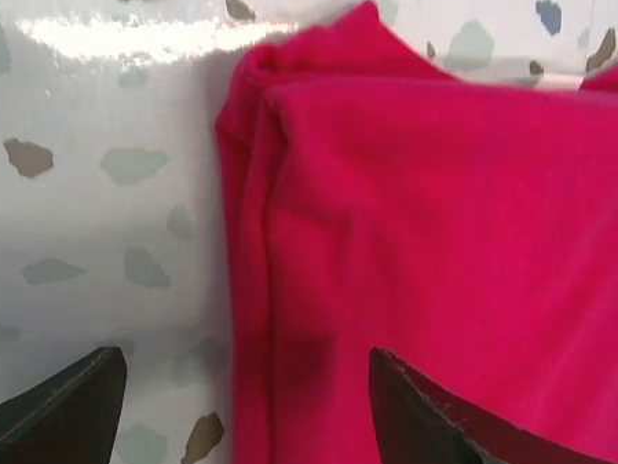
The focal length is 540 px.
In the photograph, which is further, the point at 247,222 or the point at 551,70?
the point at 551,70

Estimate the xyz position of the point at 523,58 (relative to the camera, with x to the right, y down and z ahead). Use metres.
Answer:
(0.076, -0.061, 0.198)

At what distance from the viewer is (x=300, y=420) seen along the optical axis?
0.533 ft

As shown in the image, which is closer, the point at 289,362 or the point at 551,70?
the point at 289,362

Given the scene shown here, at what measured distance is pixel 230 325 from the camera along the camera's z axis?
0.535 feet

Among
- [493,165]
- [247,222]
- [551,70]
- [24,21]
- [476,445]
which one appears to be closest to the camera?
[476,445]

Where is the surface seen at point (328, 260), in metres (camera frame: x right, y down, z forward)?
(0.005, 0.008, 0.155)

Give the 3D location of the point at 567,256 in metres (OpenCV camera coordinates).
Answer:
(0.097, 0.010, 0.207)

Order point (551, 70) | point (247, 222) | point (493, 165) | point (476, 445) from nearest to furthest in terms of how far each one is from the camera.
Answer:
point (476, 445) → point (247, 222) → point (493, 165) → point (551, 70)

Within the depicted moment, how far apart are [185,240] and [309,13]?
0.07 meters

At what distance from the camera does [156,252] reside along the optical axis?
14.6 centimetres

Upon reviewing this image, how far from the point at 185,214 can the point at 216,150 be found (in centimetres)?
1.9

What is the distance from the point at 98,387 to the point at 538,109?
0.15 m

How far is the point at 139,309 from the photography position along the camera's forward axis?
147 millimetres

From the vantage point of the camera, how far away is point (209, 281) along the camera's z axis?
0.16m

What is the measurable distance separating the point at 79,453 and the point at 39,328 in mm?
42

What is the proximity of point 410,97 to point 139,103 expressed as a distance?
72 millimetres

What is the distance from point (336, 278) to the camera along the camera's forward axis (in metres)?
0.16

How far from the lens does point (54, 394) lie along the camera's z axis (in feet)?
0.33

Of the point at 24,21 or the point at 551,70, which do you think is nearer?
the point at 24,21

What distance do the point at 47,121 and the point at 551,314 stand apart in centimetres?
18.7

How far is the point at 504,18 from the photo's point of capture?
19.0 cm

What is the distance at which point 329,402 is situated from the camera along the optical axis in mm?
165
